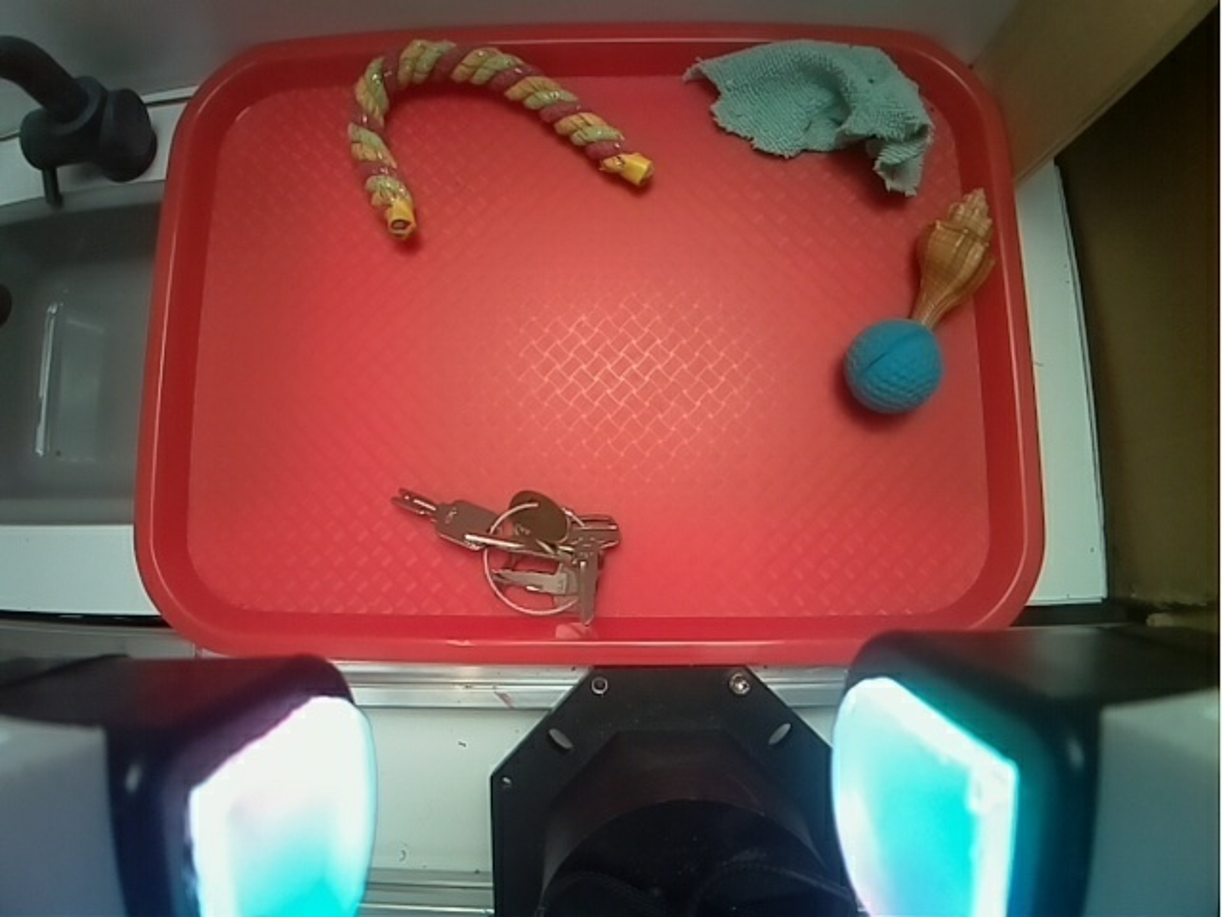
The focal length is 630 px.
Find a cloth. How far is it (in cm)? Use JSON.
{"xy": [795, 96], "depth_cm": 30.1}
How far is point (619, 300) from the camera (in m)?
0.300
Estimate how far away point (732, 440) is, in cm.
29.3
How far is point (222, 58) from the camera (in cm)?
31.2
